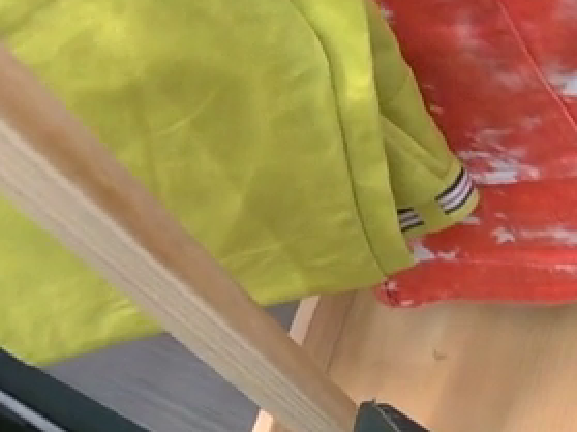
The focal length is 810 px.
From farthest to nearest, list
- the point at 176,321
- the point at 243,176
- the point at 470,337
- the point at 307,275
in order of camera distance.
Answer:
the point at 470,337
the point at 307,275
the point at 243,176
the point at 176,321

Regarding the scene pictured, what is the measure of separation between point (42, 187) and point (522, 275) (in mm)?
366

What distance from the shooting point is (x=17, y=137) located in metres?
0.220

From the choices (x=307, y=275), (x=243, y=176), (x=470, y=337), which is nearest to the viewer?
(x=243, y=176)

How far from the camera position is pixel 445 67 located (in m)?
0.396

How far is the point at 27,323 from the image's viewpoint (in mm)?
425

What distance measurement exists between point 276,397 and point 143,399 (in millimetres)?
379

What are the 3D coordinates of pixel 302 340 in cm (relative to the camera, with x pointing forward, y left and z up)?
(61.2, -1.0, -9.4)

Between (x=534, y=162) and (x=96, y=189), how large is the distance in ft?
0.869

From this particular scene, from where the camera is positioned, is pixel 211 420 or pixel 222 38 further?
pixel 211 420

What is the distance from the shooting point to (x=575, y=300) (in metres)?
0.535

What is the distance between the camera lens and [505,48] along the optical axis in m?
0.371

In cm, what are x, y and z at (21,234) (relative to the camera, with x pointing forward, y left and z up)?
(38.2, 12.9, -0.9)

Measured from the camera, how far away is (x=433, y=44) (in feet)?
1.266

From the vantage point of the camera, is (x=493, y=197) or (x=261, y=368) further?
(x=493, y=197)

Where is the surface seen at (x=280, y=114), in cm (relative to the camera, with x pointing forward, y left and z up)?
(33.3, 0.4, 4.0)

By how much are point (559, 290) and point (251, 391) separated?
25.0 centimetres

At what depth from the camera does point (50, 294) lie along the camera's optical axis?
1.355 feet

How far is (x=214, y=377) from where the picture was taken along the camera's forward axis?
690mm

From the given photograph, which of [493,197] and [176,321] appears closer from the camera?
[176,321]

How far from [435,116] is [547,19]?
94 mm

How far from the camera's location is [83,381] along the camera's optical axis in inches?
29.90

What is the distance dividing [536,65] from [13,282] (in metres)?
0.268
